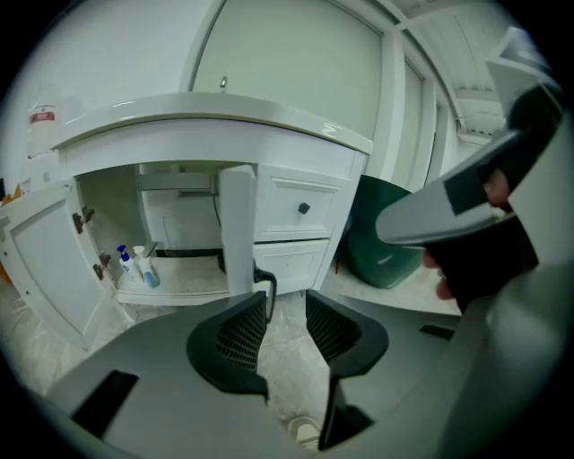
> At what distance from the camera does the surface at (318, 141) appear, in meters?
0.313 m
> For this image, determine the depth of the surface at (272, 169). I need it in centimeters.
30.4 cm
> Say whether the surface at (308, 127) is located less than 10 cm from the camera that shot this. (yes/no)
no
